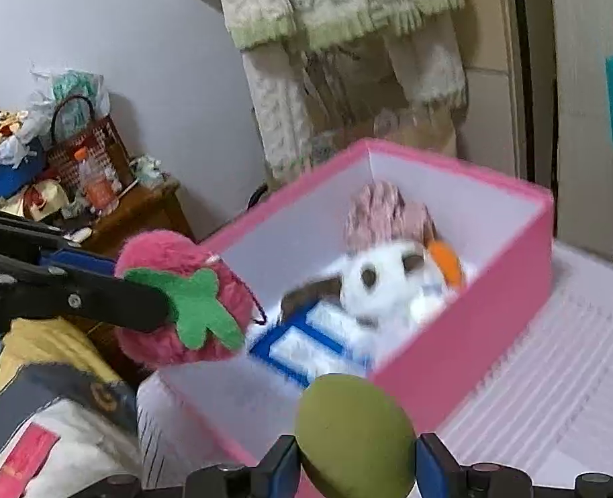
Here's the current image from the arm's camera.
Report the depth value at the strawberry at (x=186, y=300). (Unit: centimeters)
19.9cm

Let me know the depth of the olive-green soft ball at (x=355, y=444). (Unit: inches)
4.8in

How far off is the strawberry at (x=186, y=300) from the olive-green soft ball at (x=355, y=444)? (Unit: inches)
4.1in

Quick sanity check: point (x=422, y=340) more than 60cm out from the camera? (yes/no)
No

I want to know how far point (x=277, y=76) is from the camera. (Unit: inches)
40.7in

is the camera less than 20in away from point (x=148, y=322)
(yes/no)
Yes

